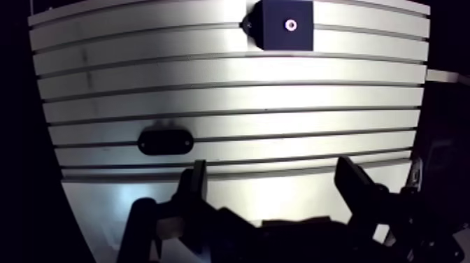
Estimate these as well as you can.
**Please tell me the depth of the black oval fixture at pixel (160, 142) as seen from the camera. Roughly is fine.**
Estimated at 0.47 metres.

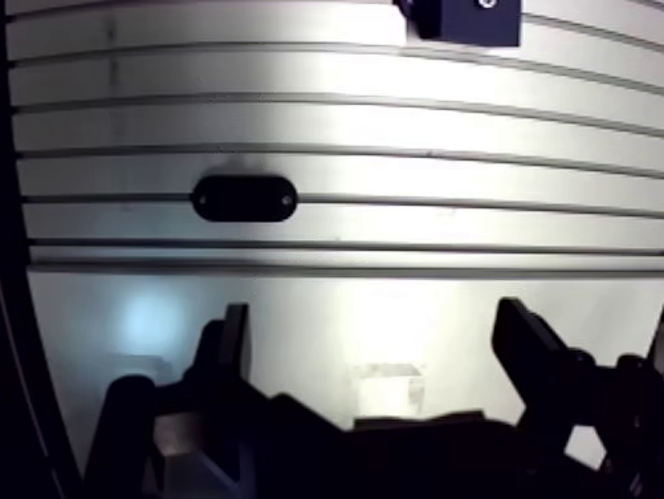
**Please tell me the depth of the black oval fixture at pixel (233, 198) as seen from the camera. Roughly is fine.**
Estimated at 0.49 metres.

